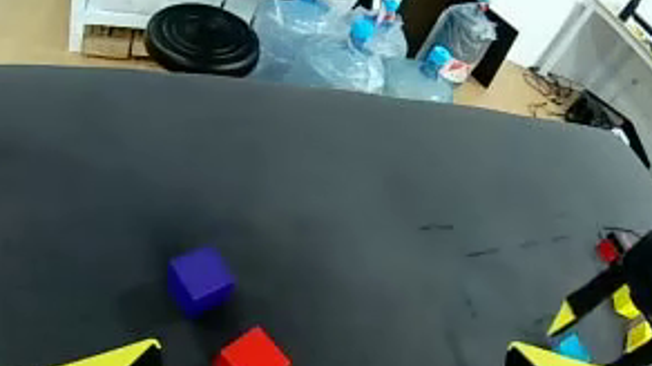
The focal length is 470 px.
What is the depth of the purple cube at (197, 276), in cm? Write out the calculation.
Actual span ≈ 3.5 cm
Opposite edges: (187, 255), (213, 307)
Span in the image = √((213 - 187)² + (307 - 255)²) = 58 px
Depth = focal length × actual span / span in the image = 470 × 3.5 / 58 = 28.4 cm
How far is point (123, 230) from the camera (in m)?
0.297
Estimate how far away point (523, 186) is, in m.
0.541
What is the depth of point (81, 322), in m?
0.244
